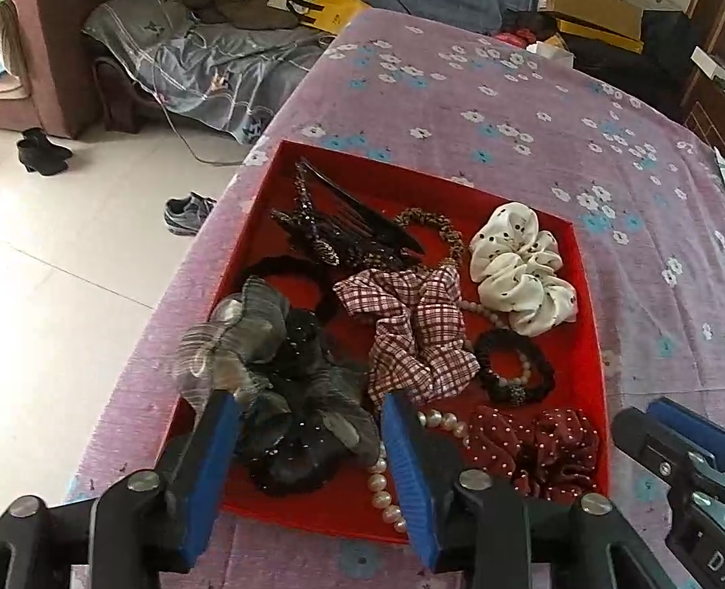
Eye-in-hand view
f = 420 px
**Guess how far the point at column 127, row 205 is from the lens.
1) 256 cm 2) 60 cm 3) 29 cm 4) 124 cm**
4) 124 cm

**Guess how far the point at column 249, row 411 is from the lens.
1) 30 cm 2) 15 cm**
2) 15 cm

**Guess how far the point at column 634, row 187 is from the lens.
1) 42 cm 2) 88 cm 3) 127 cm 4) 61 cm**
1) 42 cm

**Guess how far the point at column 120, row 512 is from the lens.
1) 14 cm 2) 6 cm 3) 9 cm 4) 22 cm**
2) 6 cm

**Guess how far the point at column 392, row 282 is from the lens.
1) 15 cm 2) 23 cm**
2) 23 cm

